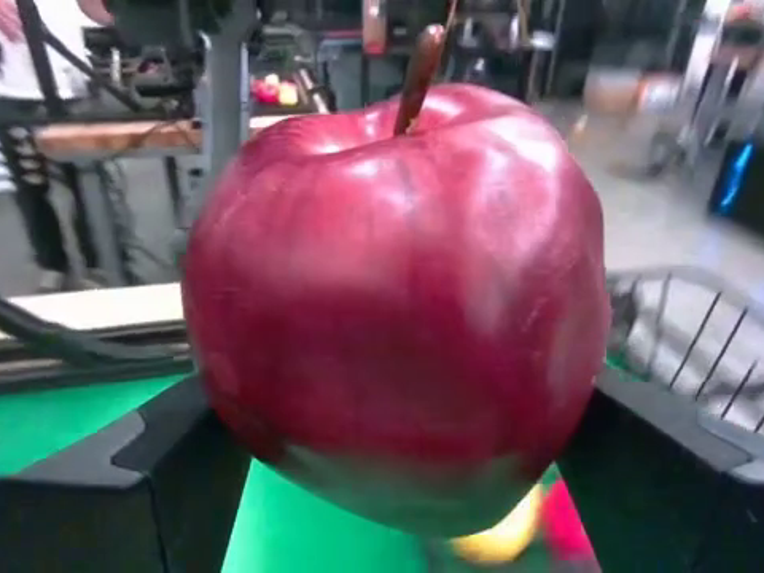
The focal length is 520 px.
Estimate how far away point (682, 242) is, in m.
2.61
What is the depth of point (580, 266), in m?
0.07
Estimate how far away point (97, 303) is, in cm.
62.1
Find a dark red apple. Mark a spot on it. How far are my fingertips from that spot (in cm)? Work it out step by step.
Where the fingertips would meet: at (412, 375), depth ≈ 10.9 cm
Dark red apple: at (397, 303), depth ≈ 6.3 cm
Forward = object depth - fingertip depth = 6.3 - 10.9 = -4.6 cm
Right of the fingertips ≈ -0.6 cm
Down from the fingertips ≈ -1.7 cm
Distance = sqrt(forward^2 + right^2 + down^2) = sqrt((-4.6)^2 + (-0.6)^2 + (-1.7)^2) = 4.9 cm
